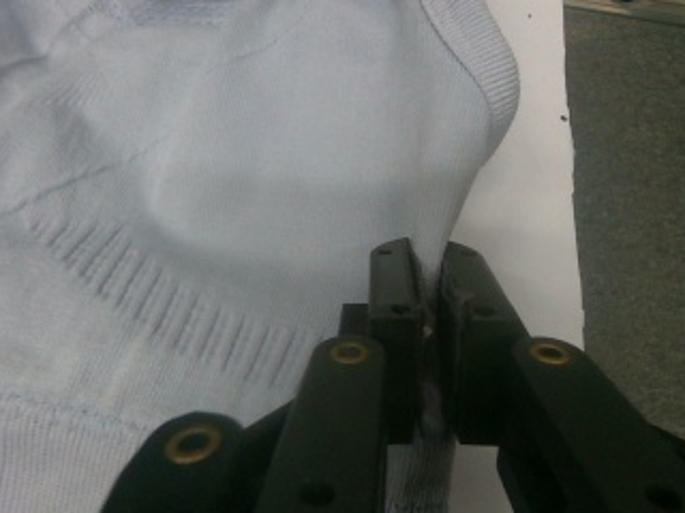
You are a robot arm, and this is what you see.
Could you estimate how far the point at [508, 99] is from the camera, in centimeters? 11
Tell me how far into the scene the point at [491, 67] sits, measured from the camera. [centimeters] 11
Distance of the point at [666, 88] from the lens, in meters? 0.95
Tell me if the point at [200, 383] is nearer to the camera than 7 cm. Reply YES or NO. NO.
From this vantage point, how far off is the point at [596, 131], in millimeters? 911
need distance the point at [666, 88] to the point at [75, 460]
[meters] 1.21
